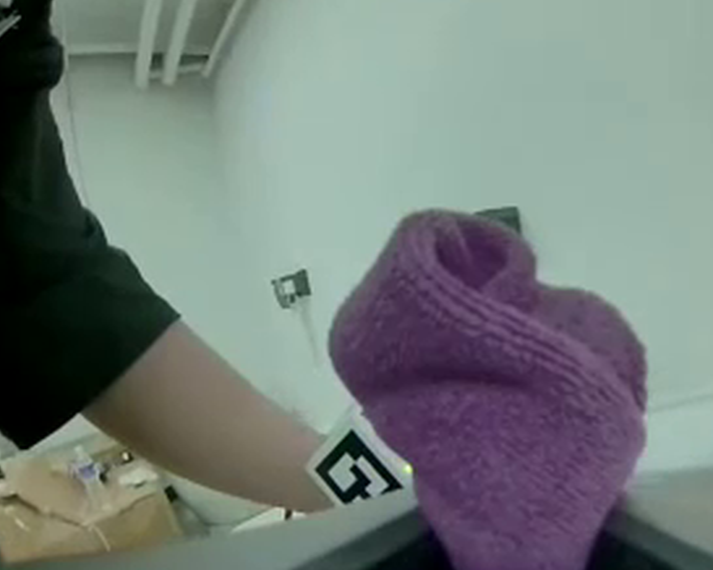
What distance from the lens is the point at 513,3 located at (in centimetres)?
64.1

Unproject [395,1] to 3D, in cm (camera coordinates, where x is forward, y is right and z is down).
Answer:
(93.9, 5.3, -74.9)

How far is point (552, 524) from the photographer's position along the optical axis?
0.199ft

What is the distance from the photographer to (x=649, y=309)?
1.718 feet

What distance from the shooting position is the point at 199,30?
2.265 meters

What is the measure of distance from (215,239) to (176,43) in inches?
44.66

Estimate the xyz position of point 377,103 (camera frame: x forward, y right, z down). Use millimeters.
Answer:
(1069, 36, -502)

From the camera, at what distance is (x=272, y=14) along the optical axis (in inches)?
64.46

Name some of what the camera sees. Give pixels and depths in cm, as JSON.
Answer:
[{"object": "cloth", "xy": [489, 380], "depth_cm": 6.7}]

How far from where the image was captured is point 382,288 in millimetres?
76

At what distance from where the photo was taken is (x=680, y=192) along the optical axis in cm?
44.6

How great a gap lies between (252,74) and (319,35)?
74.8 centimetres

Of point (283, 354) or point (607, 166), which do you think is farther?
point (283, 354)

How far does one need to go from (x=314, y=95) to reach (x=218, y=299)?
60.68 inches

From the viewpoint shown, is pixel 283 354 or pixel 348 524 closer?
pixel 348 524

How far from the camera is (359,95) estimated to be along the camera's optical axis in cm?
114.5

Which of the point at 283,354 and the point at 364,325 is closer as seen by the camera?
the point at 364,325

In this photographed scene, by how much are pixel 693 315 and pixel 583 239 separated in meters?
0.235
